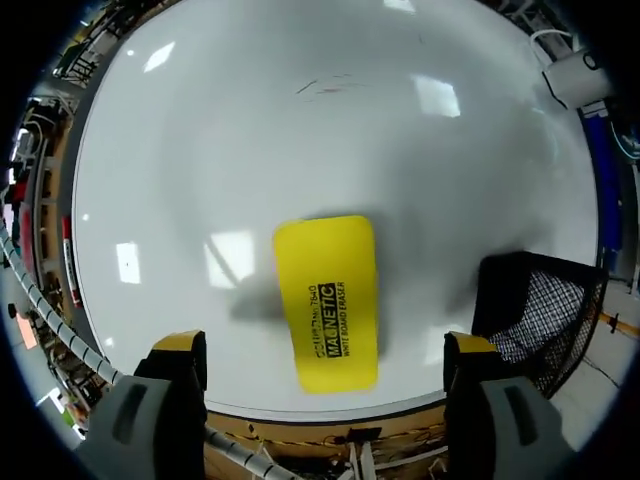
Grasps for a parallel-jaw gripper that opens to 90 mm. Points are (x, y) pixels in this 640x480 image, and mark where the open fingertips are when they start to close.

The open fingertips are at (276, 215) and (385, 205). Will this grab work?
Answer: No

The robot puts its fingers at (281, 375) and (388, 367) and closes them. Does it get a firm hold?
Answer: No

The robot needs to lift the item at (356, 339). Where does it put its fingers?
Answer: [[273, 311], [388, 300]]

